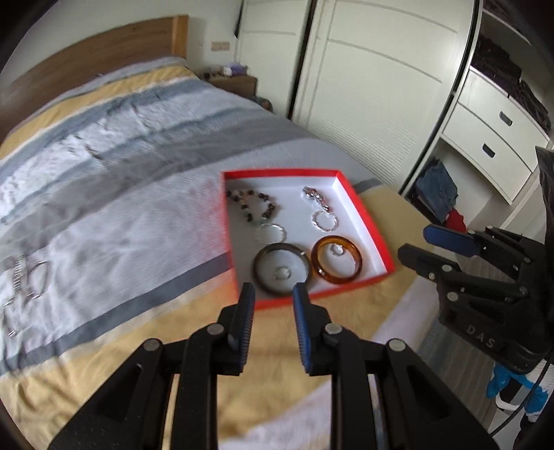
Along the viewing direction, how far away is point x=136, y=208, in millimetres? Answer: About 280 millimetres.
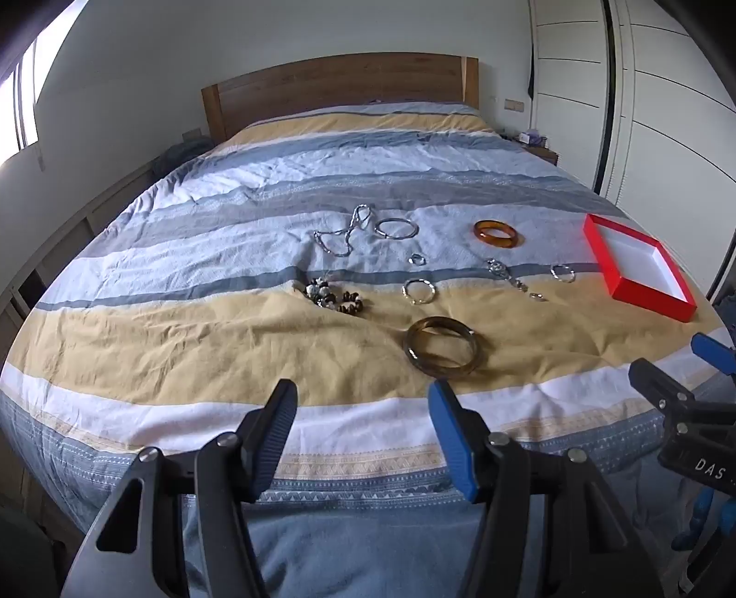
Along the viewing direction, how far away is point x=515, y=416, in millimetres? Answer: About 191 millimetres.
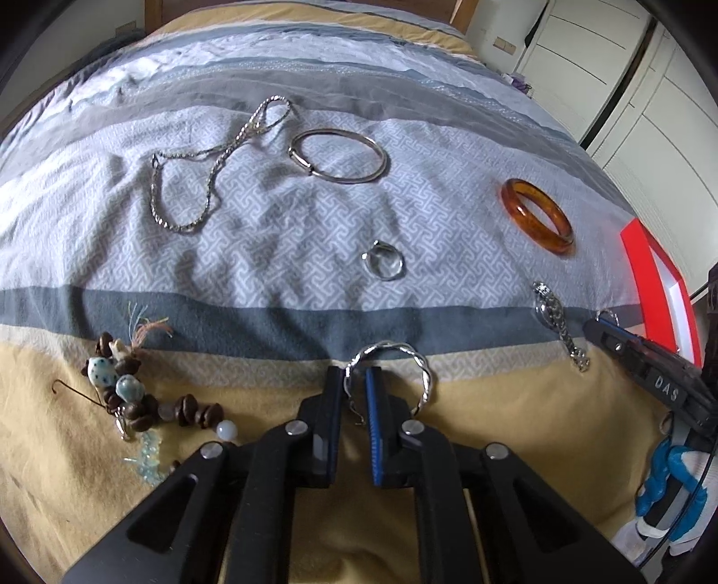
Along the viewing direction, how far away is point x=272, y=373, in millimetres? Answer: About 97 millimetres.
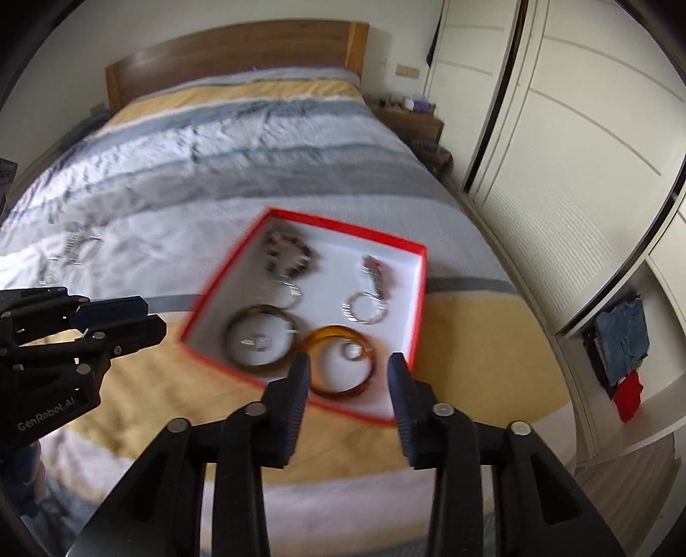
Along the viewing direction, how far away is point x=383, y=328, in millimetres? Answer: About 264 millimetres.
